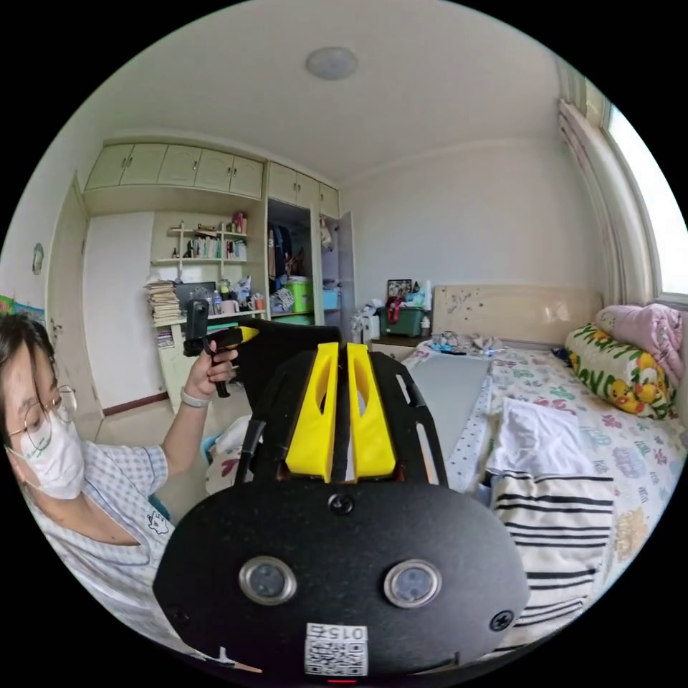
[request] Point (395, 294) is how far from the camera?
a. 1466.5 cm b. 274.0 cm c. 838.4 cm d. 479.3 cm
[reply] b
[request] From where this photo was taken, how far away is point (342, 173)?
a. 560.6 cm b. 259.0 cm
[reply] b
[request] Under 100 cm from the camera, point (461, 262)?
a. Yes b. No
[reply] b
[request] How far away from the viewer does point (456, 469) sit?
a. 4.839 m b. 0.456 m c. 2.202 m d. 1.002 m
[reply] b
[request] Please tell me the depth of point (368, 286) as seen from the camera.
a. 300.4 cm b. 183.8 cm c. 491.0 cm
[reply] a
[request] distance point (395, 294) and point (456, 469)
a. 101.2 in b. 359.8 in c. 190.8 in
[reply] a
